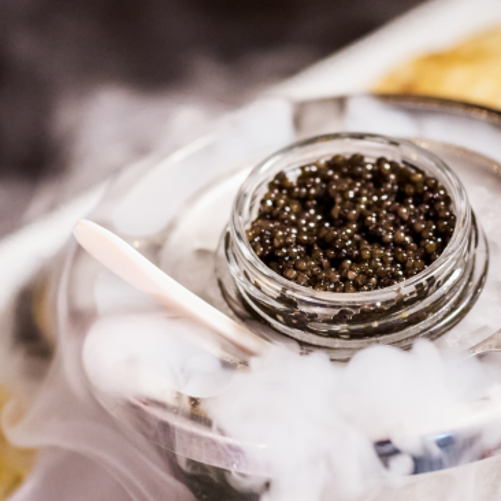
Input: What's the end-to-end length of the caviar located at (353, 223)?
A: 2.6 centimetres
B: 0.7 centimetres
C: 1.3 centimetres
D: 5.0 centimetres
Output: D
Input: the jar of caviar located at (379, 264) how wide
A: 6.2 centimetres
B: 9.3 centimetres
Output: A
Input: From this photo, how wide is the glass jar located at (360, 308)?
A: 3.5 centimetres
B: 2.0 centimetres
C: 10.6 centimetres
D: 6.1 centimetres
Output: D
